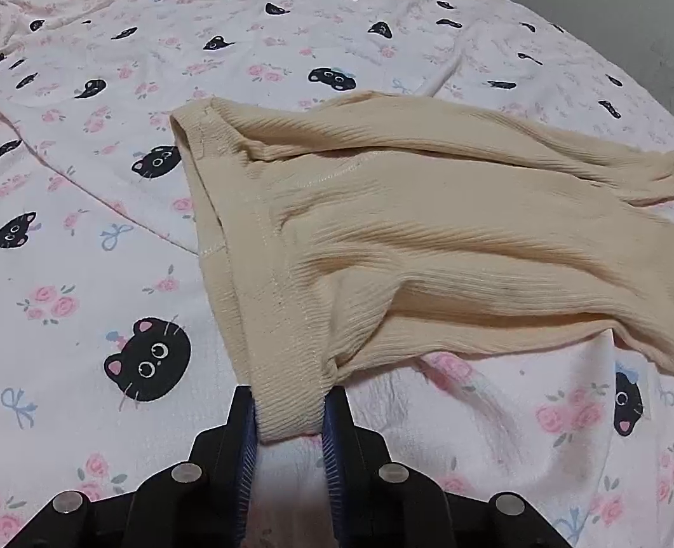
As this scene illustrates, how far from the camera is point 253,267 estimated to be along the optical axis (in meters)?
0.144

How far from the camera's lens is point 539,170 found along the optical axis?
0.664 feet

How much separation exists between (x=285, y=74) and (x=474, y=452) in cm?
27.0

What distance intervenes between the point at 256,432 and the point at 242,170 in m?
0.123

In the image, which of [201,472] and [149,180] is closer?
[201,472]

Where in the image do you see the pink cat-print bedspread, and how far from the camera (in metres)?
(29, 265), 0.148 metres

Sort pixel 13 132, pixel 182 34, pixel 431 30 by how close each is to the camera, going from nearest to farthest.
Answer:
pixel 13 132
pixel 182 34
pixel 431 30

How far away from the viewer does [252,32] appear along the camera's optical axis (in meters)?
0.317

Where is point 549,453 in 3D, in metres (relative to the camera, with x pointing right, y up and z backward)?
(0.078, -0.061, -0.113)

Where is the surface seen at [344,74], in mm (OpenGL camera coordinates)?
(10, 152, -271)

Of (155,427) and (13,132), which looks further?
(13,132)

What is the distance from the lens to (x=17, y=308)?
5.20 inches

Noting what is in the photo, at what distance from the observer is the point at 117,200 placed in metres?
0.177

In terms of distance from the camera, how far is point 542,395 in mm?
130

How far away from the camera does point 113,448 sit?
104 millimetres

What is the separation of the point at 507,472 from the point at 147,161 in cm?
23.0

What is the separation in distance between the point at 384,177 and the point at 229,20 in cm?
30.9

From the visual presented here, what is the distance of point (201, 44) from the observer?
30.2cm
